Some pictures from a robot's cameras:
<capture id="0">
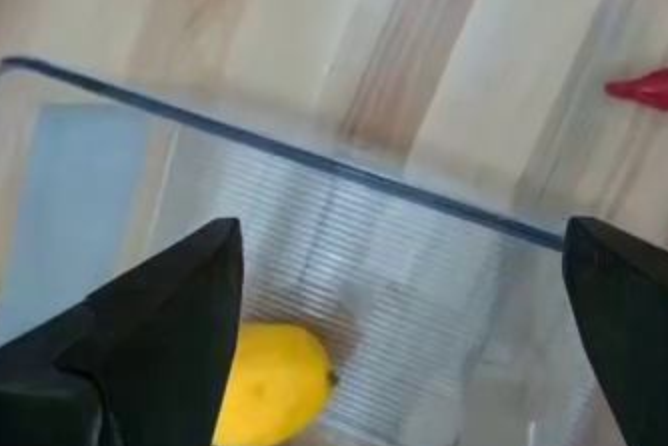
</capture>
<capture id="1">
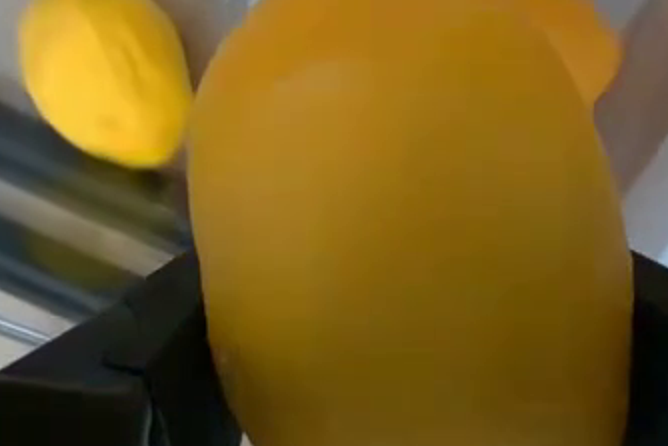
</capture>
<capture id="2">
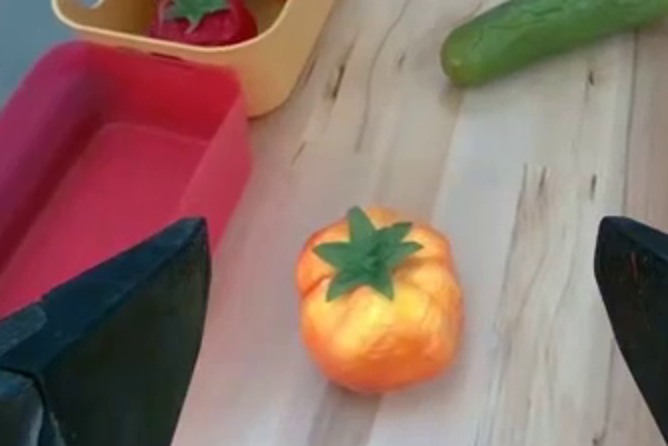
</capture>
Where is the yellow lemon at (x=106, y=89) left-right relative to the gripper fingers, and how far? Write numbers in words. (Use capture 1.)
left three inches
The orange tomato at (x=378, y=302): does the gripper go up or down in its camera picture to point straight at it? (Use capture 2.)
down
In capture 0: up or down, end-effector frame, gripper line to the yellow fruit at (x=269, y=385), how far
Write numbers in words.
down five inches
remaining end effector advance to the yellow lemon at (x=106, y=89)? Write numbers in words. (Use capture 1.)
four inches
